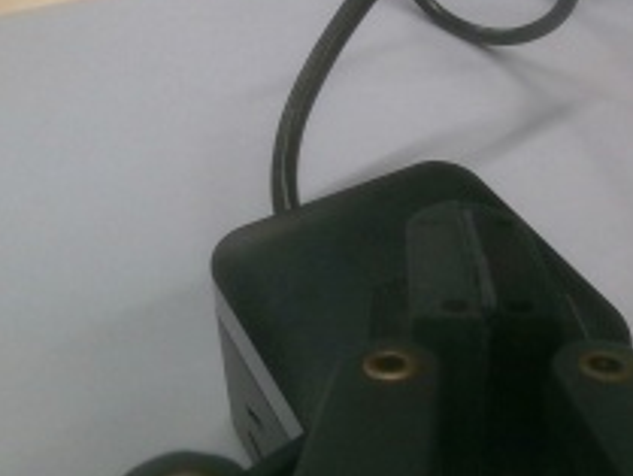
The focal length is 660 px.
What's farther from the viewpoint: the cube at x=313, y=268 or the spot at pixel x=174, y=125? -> That's the spot at pixel x=174, y=125.
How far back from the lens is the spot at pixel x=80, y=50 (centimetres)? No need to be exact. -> Its depth is about 26 centimetres.
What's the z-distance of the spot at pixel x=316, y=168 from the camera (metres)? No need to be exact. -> The depth is 0.22 metres.
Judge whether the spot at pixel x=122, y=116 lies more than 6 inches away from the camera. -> yes
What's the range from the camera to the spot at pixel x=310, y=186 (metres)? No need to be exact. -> Close to 0.22 metres.
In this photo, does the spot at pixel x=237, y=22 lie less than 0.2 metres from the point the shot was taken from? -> no
